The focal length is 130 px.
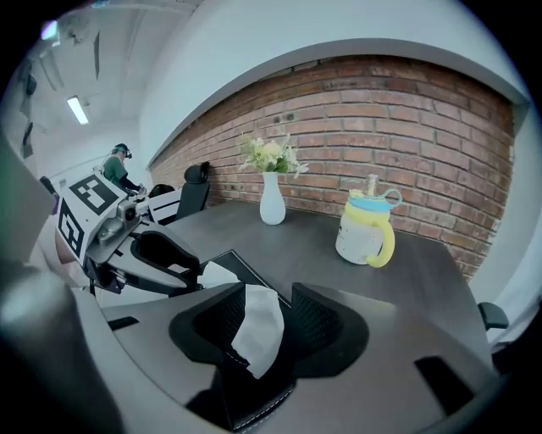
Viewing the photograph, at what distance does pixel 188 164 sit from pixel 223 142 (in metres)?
0.690

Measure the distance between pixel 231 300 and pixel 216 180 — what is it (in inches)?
40.94

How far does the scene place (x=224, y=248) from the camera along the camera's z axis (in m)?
0.387

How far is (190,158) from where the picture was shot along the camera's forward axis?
108.7 cm

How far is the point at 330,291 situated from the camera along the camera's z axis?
0.276 ft

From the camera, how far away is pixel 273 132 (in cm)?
55.6

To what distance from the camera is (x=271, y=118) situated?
1.724ft

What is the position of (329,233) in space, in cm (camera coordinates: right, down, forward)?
(21.7, 4.5, 42.8)

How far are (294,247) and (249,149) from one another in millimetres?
358

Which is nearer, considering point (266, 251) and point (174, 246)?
point (174, 246)

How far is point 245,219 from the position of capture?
573 mm

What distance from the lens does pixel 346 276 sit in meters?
0.256

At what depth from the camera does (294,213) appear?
608mm

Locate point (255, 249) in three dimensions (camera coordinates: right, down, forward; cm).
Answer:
(-4.1, 8.7, 37.8)

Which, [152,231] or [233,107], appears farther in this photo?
[233,107]

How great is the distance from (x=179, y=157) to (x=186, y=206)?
2.645ft

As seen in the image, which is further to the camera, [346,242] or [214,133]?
[214,133]
